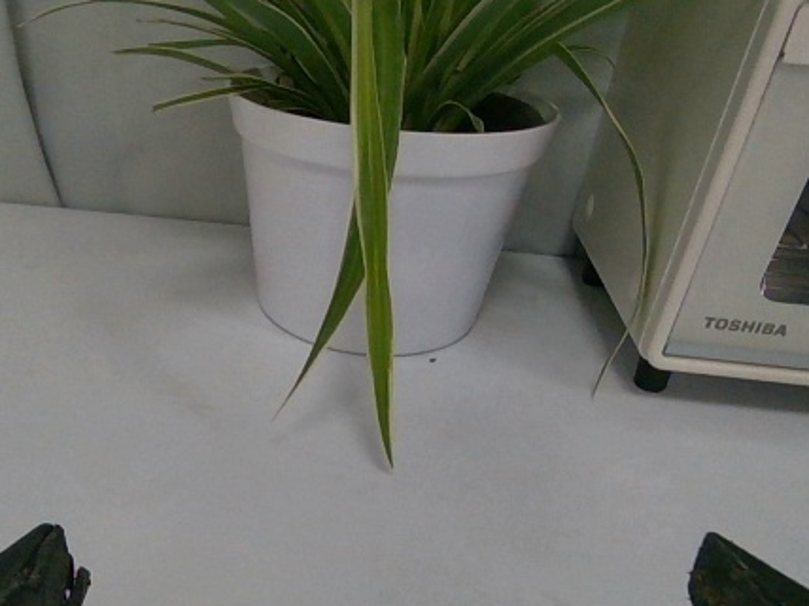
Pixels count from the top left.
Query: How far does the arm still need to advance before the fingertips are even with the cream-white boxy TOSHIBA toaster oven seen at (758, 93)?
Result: About 25.3 cm.
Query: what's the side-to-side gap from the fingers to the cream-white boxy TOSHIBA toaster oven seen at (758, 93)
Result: Right: 17.8 cm.
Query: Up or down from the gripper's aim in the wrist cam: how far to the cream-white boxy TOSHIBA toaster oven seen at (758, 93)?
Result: Up: 2.8 cm.
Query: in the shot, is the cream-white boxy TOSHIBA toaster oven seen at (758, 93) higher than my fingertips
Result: Yes.
